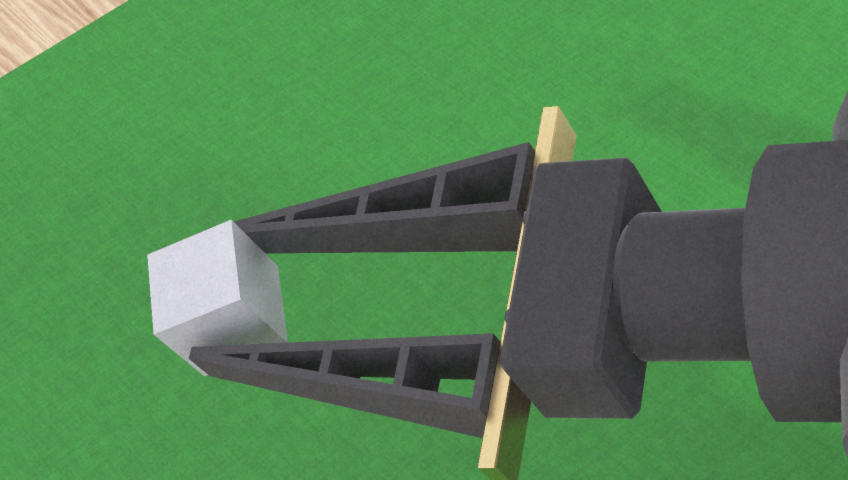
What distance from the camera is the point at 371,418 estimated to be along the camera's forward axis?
2.458 feet

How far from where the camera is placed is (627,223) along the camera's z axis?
489mm

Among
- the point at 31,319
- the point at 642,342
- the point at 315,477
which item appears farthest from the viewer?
the point at 31,319

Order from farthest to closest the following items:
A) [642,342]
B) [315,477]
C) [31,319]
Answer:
1. [31,319]
2. [315,477]
3. [642,342]

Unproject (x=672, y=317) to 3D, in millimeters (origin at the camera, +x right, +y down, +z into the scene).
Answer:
(71, 22, 467)

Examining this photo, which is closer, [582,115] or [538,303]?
[538,303]

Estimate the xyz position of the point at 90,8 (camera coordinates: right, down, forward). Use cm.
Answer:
(-48.6, -33.7, 239.2)

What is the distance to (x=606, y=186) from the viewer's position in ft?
1.611

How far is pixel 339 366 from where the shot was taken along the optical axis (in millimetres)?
520

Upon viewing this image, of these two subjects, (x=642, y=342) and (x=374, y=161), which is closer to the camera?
(x=642, y=342)

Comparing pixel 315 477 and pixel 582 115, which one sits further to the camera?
pixel 582 115

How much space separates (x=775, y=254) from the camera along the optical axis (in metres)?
0.436

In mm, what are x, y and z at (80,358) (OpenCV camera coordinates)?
(-167, 57, 796)

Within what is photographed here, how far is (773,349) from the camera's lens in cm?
43.8

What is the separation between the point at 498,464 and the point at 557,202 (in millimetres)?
81

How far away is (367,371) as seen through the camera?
1.728ft

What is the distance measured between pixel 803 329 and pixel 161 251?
22.9 cm

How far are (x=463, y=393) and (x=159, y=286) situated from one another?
233mm

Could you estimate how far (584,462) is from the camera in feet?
2.357

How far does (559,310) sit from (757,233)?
0.217 feet

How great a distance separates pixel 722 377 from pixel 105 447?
28.4 centimetres

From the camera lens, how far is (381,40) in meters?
0.921

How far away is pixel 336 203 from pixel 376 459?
216mm
